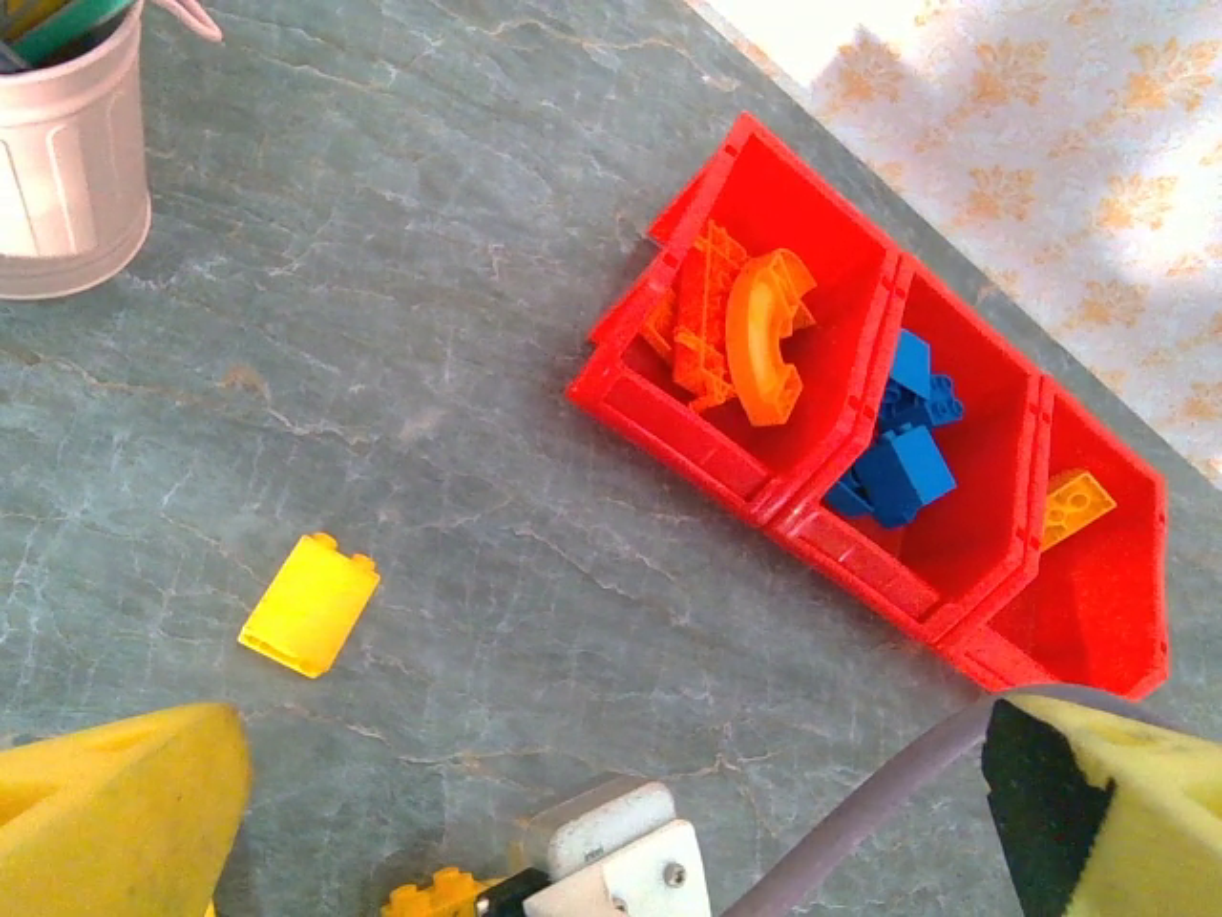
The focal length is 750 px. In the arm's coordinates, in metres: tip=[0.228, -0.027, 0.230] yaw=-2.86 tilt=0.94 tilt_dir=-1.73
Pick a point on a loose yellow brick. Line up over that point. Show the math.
Loose yellow brick: at (310, 604)
Going straight down, the gripper lands at: (315, 749)
Offset right in the image: about -0.013 m
Offset up in the image: about 0.048 m
Image right, in the arm's axes = (cos(yaw), sin(yaw)) = (cos(-2.86), sin(-2.86)) = (-0.961, -0.278)
Image up, in the arm's axes = (-sin(yaw), cos(yaw)) = (0.278, -0.961)
Move = offset right * image right + offset up * image up = -0.013 * (-0.961, -0.278) + 0.048 * (0.278, -0.961) = (0.026, -0.043) m
New position = tip + move = (0.228, -0.027) + (0.026, -0.043) = (0.254, -0.070) m
Distance to move = sqrt(0.026^2 + (-0.043)^2) = 0.050 m
Already lined up (within 0.02 m)? 0.050 >= 0.02, so no
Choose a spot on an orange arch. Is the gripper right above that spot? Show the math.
Orange arch: at (764, 335)
Going straight down, the gripper lands at: (315, 749)
Offset right in the image: about 0.183 m
Offset up in the image: about 0.195 m
Image right, in the arm's axes = (cos(yaw), sin(yaw)) = (cos(-2.86), sin(-2.86)) = (-0.961, -0.278)
Image up, in the arm's axes = (-sin(yaw), cos(yaw)) = (0.278, -0.961)
Move = offset right * image right + offset up * image up = 0.183 * (-0.961, -0.278) + 0.195 * (0.278, -0.961) = (-0.122, -0.238) m
New position = tip + move = (0.228, -0.027) + (-0.122, -0.238) = (0.106, -0.265) m
Distance to move = sqrt((-0.122)^2 + (-0.238)^2) = 0.267 m
Lined up (within 0.02 m)? 0.267 >= 0.02, so no
